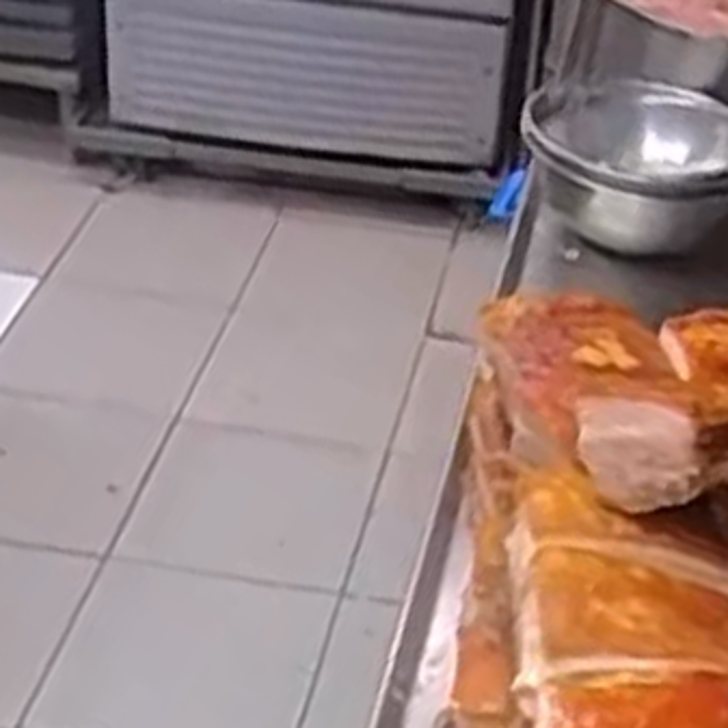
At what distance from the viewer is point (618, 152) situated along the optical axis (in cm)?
116.7

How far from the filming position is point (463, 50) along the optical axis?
274.6 centimetres

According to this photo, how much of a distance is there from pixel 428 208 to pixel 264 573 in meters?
0.89

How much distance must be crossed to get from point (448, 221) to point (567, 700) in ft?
7.10

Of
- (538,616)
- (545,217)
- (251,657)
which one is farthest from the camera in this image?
(251,657)

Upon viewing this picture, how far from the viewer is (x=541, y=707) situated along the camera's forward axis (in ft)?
2.13

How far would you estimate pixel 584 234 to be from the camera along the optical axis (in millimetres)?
1122

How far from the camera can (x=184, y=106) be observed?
279.9cm

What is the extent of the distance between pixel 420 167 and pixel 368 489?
2.312ft

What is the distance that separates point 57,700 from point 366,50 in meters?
1.29

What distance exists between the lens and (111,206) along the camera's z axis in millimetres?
2877

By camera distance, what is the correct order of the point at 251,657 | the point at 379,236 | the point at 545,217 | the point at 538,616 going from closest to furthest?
the point at 538,616
the point at 545,217
the point at 251,657
the point at 379,236

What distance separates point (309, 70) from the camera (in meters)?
2.83

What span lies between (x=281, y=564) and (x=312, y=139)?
3.056 ft

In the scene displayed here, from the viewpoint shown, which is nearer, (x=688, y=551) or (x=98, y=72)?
(x=688, y=551)

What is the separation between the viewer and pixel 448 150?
9.117 feet

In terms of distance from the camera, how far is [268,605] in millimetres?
2066

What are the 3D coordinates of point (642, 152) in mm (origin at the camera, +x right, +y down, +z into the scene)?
(195, -148, 1151)

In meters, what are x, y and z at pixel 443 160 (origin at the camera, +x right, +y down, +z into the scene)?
(0.135, -0.341, 2.788)

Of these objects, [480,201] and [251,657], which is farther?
[480,201]

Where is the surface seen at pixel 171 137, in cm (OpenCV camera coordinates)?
(-31.3, -37.3, 277.6)

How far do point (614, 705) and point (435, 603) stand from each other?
9.65 inches

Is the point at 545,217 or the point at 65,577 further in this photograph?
the point at 65,577
